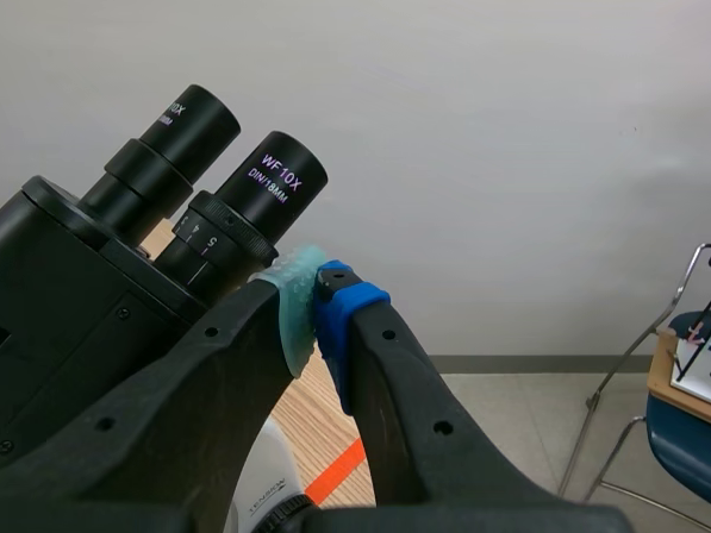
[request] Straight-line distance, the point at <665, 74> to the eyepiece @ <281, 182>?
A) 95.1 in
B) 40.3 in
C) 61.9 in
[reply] B
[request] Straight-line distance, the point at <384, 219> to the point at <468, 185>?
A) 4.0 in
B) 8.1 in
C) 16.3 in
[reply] B
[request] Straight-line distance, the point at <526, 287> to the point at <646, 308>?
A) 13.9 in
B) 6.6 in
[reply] A
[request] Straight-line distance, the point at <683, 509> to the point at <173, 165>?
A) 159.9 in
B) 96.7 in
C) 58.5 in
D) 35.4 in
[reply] C
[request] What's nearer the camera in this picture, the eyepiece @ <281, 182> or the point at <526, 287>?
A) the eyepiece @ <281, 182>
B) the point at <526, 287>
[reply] A
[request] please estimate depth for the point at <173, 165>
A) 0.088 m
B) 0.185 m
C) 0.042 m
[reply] B
